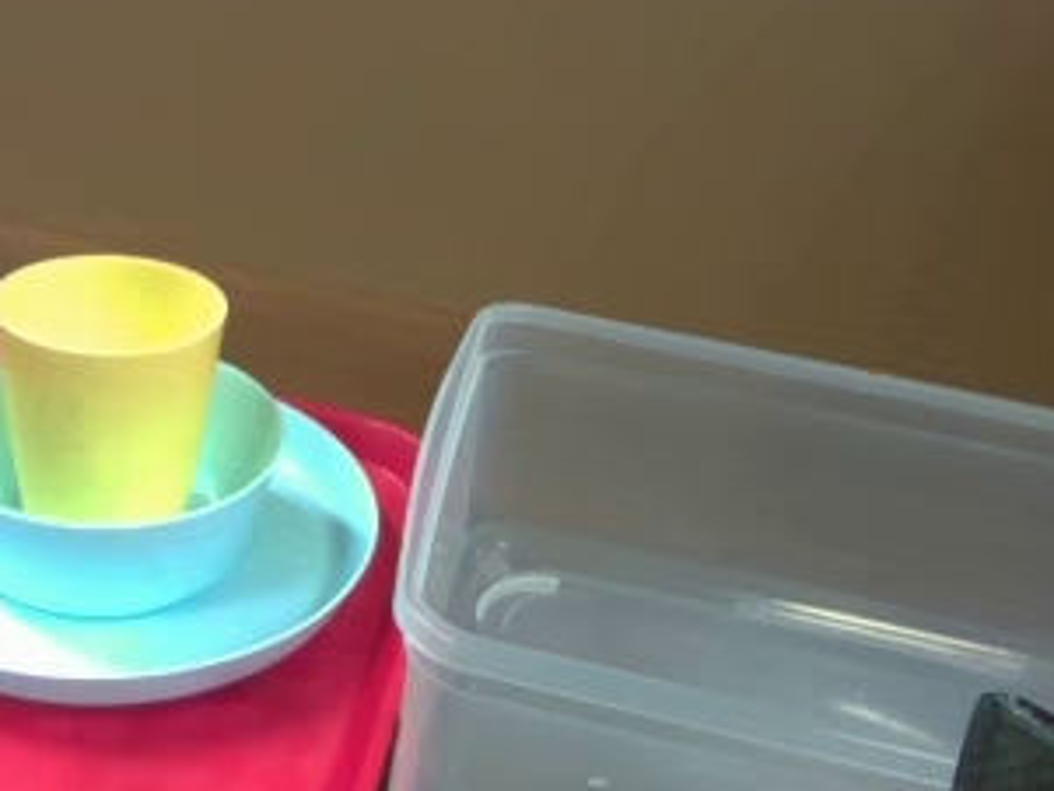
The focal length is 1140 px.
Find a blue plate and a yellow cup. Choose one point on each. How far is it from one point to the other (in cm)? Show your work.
Blue plate: pixel (166, 652), depth ≈ 34.7 cm
Yellow cup: pixel (106, 316), depth ≈ 38.2 cm
Offset in the image plane ≈ 10.7 cm
Depth offset = 38.2 − 34.7 = 3.5 cm
Total distance = √(offset in the image plane² + depth offset²) = √(10.7² + 3.5²) = 11.3 cm
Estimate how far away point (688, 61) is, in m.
0.559
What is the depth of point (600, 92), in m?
0.573
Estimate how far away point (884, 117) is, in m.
0.553
